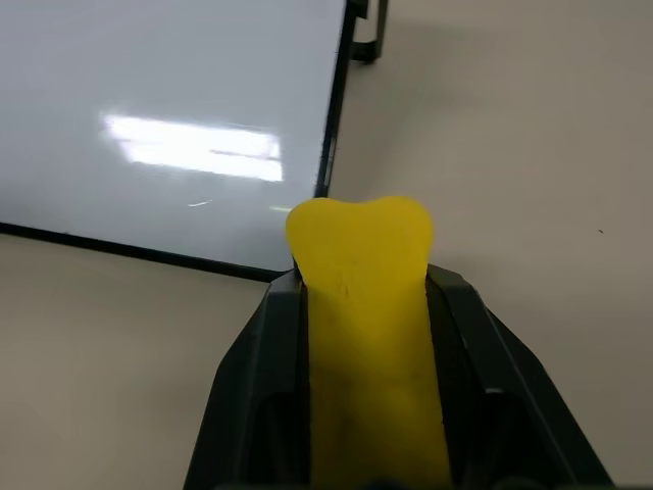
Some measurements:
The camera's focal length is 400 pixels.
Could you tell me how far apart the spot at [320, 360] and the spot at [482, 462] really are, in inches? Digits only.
1.3
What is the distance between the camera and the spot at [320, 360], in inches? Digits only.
3.2
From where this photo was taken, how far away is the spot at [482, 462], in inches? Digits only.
2.6
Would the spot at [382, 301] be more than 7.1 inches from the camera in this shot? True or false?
false
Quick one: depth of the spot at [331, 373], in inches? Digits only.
3.2
